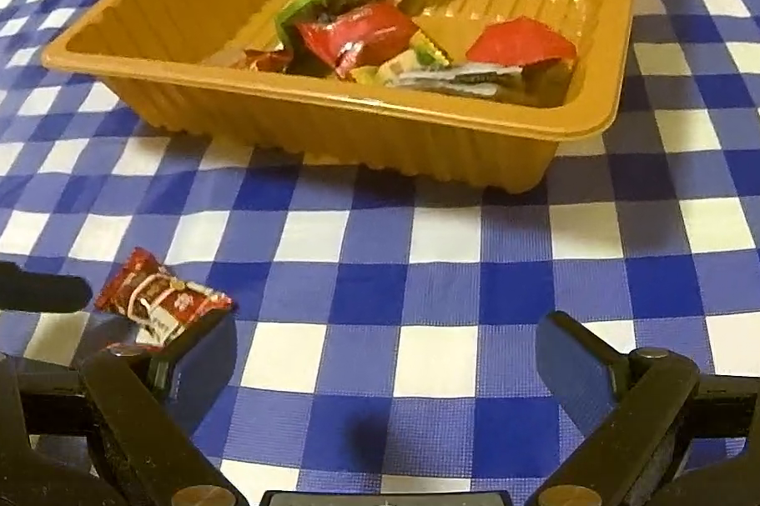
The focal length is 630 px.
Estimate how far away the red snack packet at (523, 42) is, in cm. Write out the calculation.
Real size ≈ 4.3 cm
Edges: (475, 42), (571, 42)
Size in the image = 571 - 475 = 96 px
Distance = focal length × real size / size in the image = 630 × 4.3 / 96 = 28.2 cm
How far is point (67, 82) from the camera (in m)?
0.386
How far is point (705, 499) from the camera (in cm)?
5.3
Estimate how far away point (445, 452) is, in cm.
18.2
